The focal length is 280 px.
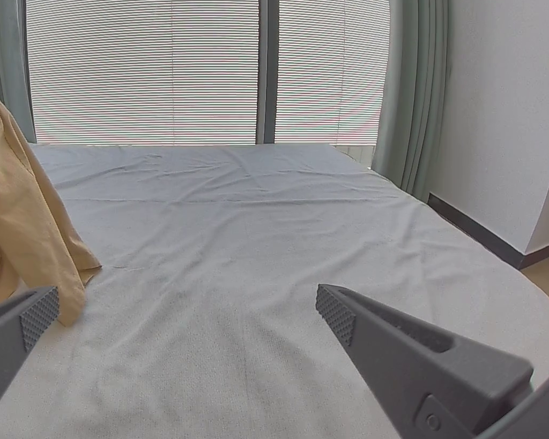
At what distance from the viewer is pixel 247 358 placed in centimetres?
40.2

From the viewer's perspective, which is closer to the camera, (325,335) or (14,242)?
(14,242)

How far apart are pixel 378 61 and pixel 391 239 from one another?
1.258m

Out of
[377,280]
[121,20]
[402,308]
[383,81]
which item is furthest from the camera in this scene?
[383,81]

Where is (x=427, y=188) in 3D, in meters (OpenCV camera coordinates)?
(0.990, -0.156, 1.772)

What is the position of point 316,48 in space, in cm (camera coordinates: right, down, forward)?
(27.7, -90.6, 136.8)

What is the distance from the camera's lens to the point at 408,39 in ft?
4.404

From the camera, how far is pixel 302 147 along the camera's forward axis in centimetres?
146.5

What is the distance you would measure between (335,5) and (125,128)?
139.9 cm

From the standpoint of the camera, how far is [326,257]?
646 millimetres

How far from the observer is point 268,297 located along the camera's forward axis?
0.517 metres

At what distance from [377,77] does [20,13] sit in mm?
2154

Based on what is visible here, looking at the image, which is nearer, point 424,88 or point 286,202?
point 286,202

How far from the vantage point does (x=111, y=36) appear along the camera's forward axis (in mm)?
1071

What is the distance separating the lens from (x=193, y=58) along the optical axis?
4.203 feet

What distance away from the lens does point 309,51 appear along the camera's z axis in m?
1.364

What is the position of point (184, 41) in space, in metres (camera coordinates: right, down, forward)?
(-0.442, -0.943, 1.220)

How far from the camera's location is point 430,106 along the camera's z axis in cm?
155.3

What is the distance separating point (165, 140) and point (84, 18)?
85.3 cm

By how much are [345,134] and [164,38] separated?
3.902 feet

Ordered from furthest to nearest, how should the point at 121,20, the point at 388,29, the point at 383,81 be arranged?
the point at 383,81 > the point at 388,29 > the point at 121,20

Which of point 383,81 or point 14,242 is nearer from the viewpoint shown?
point 14,242

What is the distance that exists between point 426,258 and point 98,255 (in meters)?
0.744
